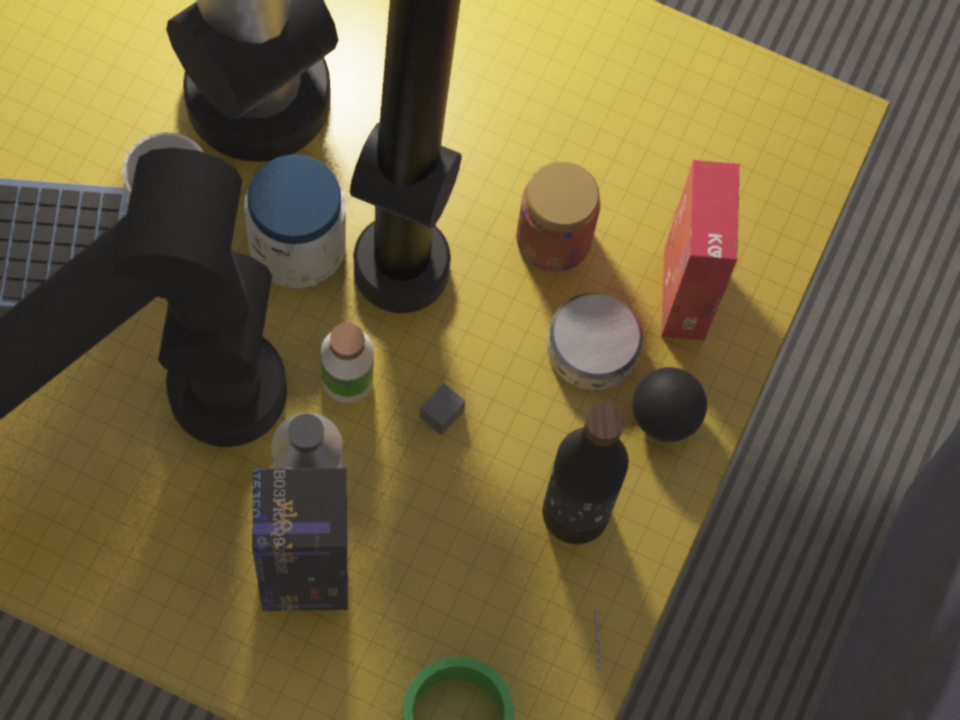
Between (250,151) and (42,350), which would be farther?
(250,151)

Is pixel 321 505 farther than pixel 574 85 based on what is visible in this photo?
No

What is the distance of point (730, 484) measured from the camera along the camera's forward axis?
2.755m

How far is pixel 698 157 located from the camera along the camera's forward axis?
1.934 meters

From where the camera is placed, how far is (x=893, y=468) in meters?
2.777

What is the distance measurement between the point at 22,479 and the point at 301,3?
19.07 inches

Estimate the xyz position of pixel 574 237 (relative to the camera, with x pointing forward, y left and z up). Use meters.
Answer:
(1.811, -0.084, 0.109)

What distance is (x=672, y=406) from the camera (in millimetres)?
1768

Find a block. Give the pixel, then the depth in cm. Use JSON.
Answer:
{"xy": [442, 409], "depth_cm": 179.6}

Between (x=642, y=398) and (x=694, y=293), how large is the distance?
10.3cm

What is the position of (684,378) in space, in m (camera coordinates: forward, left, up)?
(1.779, -0.179, -0.016)

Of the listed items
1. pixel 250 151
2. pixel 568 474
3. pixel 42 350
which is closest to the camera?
pixel 42 350

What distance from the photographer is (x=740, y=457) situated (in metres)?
2.771

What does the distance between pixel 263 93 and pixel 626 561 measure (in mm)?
524

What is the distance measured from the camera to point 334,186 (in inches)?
70.25

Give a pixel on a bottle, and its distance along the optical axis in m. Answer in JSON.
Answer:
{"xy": [347, 363], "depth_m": 1.751}

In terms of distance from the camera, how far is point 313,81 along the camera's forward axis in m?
1.902

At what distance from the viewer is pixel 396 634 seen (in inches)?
68.62

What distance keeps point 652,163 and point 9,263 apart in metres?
0.605
